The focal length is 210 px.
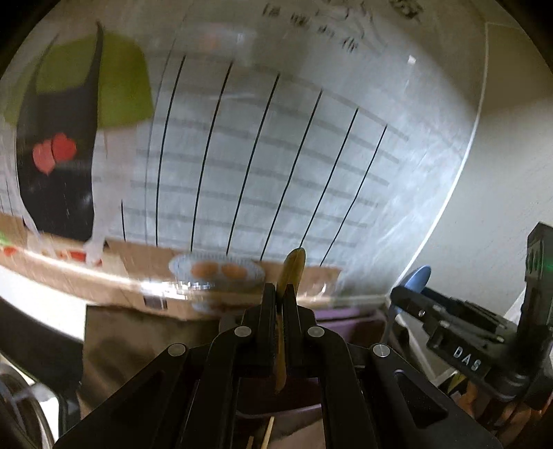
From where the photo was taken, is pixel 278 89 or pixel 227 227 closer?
pixel 278 89

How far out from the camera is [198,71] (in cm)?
12.7

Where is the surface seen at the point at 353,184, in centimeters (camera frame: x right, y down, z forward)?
(8.2, -5.3, 21.7)

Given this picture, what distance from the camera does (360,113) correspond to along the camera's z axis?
0.17 meters

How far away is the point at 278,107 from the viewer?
0.523 ft

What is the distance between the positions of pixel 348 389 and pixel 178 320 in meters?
0.26

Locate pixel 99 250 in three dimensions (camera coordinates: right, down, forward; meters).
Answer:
(-0.216, 0.021, 0.191)

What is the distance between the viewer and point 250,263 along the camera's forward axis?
247 millimetres

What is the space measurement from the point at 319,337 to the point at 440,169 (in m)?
0.30

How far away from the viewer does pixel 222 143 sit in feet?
0.55

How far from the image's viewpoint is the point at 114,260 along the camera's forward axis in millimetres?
203

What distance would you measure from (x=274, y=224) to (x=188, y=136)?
0.406 feet

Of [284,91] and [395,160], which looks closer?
[284,91]

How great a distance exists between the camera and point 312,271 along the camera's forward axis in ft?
0.91

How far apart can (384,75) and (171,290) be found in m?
0.35

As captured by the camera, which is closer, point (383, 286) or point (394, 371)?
point (394, 371)

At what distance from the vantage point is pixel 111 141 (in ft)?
0.45

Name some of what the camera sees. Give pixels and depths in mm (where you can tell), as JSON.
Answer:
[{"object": "blue spoon", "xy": [416, 278], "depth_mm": 158}, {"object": "brown cloth", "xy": [138, 338], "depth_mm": 195}, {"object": "cartoon mural", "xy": [69, 121]}, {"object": "purple utensil holder", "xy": [349, 316]}, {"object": "yellow-brown spoon", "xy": [292, 273], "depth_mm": 126}]
